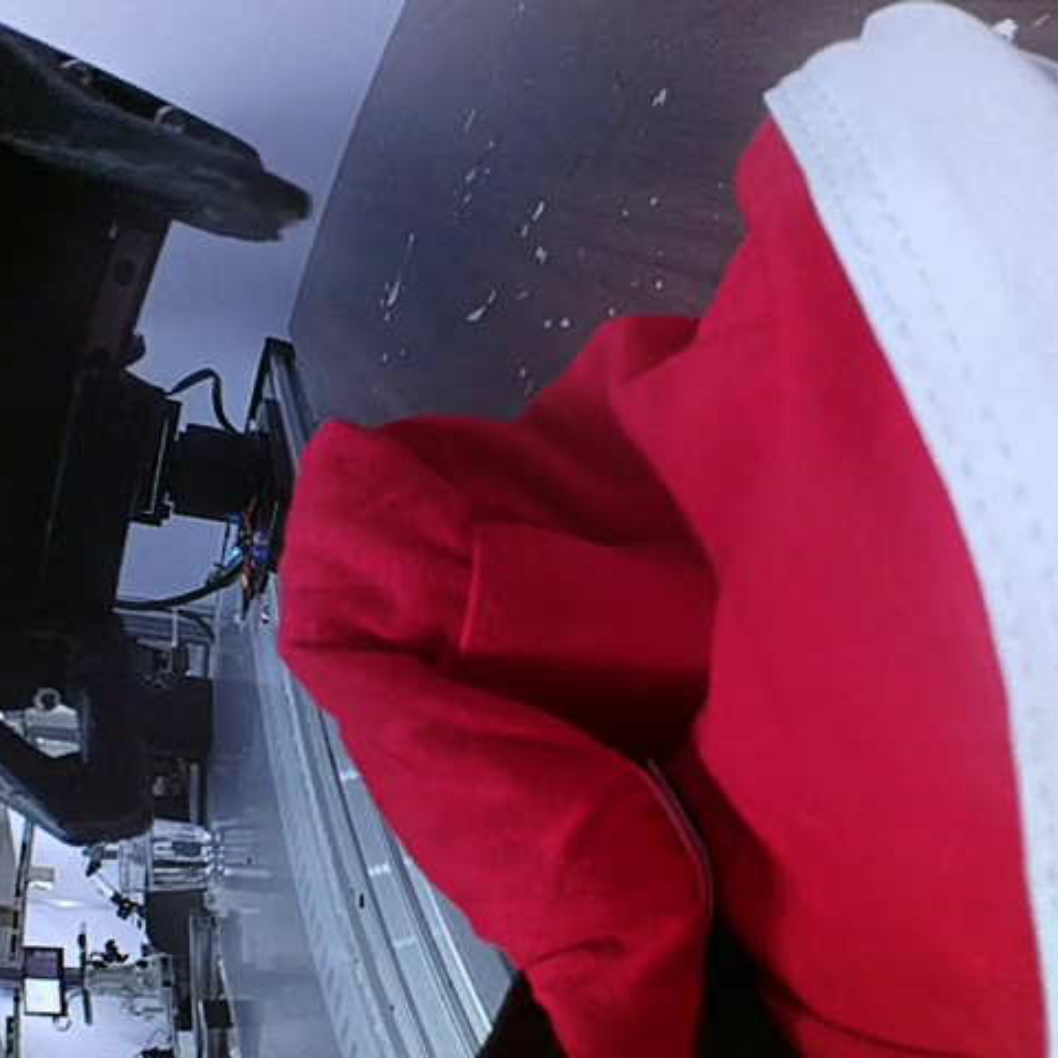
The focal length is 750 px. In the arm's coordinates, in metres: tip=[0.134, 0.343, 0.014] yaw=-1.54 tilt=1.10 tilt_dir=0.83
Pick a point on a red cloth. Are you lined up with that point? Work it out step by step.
Red cloth: at (697, 567)
Where the gripper would land, going straight down: (695, 912)
Error right in the image: about 0.024 m
Error up in the image: about 0.045 m
Image right, in the arm's axes = (cos(yaw), sin(yaw)) = (cos(-1.54), sin(-1.54)) = (0.031, -1.000)
Image up, in the arm's axes = (-sin(yaw), cos(yaw)) = (1.000, 0.031)
Move = error right * image right + error up * image up = 0.024 * (0.031, -1.000) + 0.045 * (1.000, 0.031) = (0.046, -0.023) m
Goal = tip + move = (0.134, 0.343) + (0.046, -0.023) = (0.180, 0.320) m
Distance to move = sqrt(0.046^2 + (-0.023)^2) = 0.051 m
Lined up (within 0.02 m)? 0.051 >= 0.02, so no
